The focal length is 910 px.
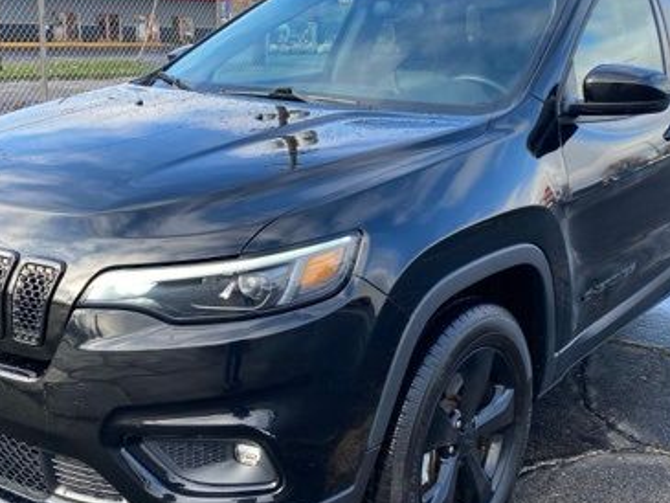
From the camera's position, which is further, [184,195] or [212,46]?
[212,46]

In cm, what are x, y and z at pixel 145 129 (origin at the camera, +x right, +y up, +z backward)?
(-59, 38, -280)

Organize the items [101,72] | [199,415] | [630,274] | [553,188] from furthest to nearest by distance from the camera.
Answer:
[101,72] → [630,274] → [553,188] → [199,415]

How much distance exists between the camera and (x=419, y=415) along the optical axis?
2.39m

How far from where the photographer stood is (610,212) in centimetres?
323

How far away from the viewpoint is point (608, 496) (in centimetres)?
322

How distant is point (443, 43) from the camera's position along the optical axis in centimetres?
335

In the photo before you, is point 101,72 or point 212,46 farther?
point 101,72

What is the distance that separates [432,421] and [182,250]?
0.91 meters

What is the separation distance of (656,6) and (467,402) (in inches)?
84.8

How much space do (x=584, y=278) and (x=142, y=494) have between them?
1.72 m

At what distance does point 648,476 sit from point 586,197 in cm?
109

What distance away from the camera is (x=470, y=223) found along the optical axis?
250 cm

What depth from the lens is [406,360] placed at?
90.9 inches

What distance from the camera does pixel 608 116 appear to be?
3.18m

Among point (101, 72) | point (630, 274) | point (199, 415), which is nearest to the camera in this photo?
point (199, 415)

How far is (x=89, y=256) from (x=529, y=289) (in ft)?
4.74

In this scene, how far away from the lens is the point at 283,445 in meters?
2.10

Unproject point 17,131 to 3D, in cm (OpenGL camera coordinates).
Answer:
(-103, 39, -290)

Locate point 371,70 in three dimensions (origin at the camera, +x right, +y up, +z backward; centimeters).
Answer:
(14, 68, -341)

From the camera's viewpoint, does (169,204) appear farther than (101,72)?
No

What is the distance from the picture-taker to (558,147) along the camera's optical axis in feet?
9.68

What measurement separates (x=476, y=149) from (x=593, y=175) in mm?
664
